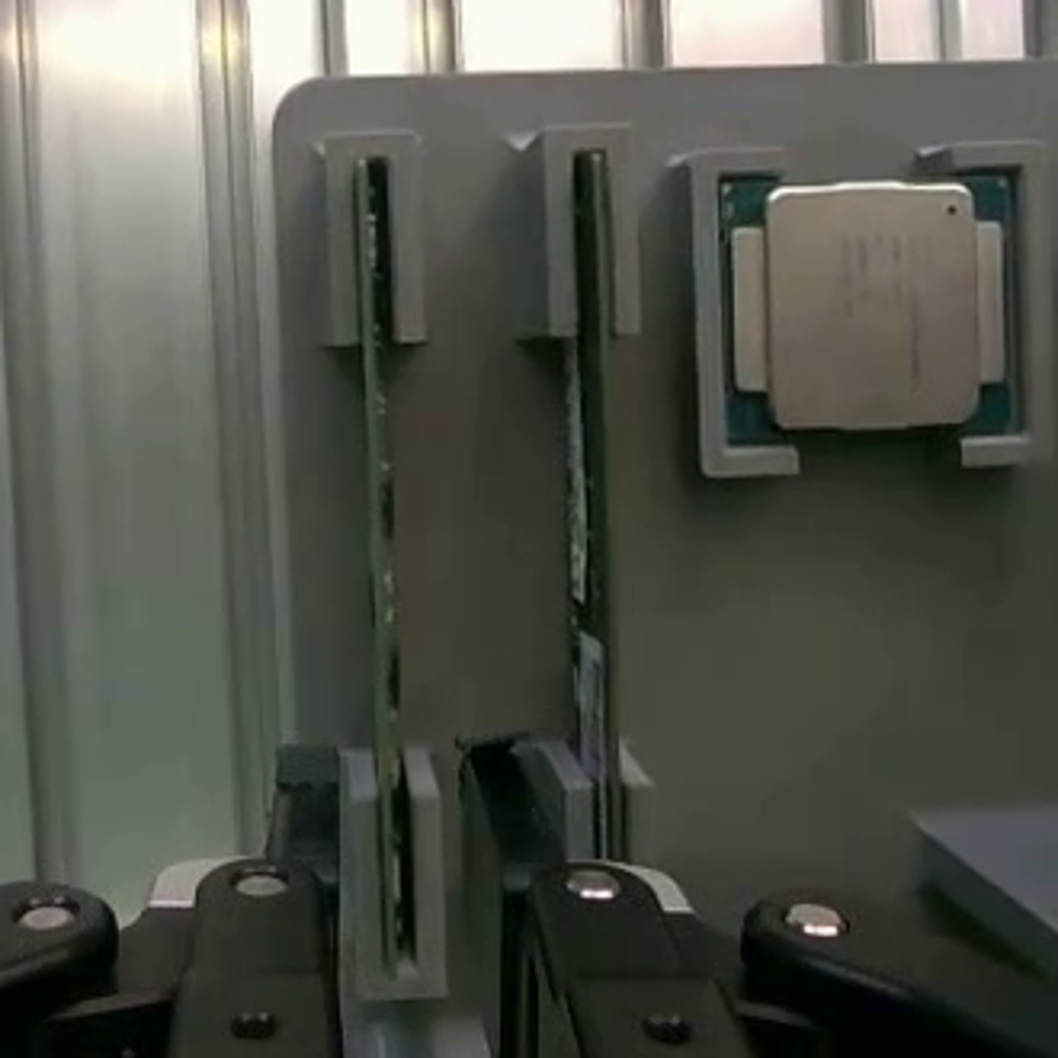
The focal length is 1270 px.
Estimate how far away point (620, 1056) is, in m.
0.08
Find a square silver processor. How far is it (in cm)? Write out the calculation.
Position in the image: (873, 293)
Opposite edges: (873, 184), (873, 428)
Apparent size = 428 - 184 = 244 px
True size: about 4.3 cm
Depth = focal length * true size / apparent size = 1270 * 4.3 / 244 = 22.4 cm
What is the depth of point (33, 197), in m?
0.24
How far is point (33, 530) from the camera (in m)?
0.24
